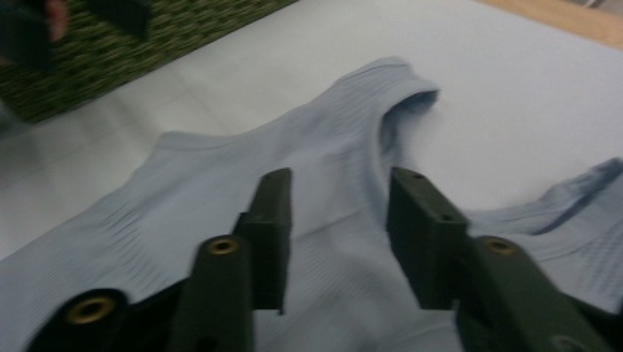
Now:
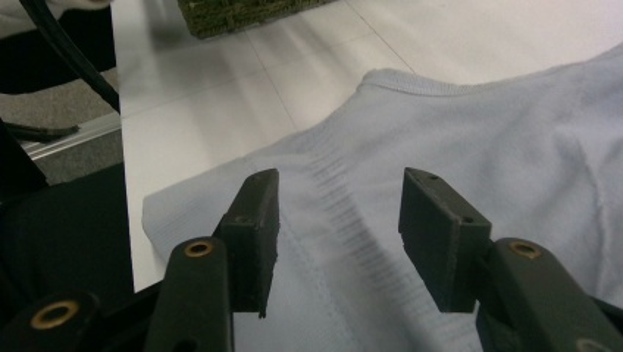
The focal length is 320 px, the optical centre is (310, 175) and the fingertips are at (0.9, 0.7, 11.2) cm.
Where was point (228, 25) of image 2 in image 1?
[57, 108]
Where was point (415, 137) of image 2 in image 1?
[194, 182]
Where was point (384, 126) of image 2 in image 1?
[168, 181]
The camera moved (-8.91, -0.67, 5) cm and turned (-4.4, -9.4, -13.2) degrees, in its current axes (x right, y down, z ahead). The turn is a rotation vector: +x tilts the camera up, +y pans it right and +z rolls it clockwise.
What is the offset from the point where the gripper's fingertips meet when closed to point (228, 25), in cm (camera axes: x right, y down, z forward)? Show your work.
In image 1: (57, 108)
Lens distortion: small
With the camera's turn undone = (57, 108) rotated by (4.4, 9.4, 13.2) degrees = (150, 44)
Shift in x = 150 - 228 = -78 px
Pixels from centre = 150 - 310 = -160 px
Depth = (focal length * move right - pixels from centre * move ahead) / shift = (320 * (-8.91) - (-160) * 5) / (-78) = (-2851.2 - (-800)) / (-78) = -2051.2 / (-78) = 26.3 cm
Right of the camera = (x - centre x) * depth / focal length = (228 - 310) * 26.3 / 320 = -6.7 cm
Down from the camera = (y - centre y) * depth / focal length = (25 - 175) * 26.3 / 320 = -12.3 cm
Offset = (right, down, depth) - fingertips = (-6.7, -12.3, 26.3) - (0.9, 0.7, 11.2) = (-7.6, -13.0, 15.1) cm
If I closed now, would that point be between the fingertips? no
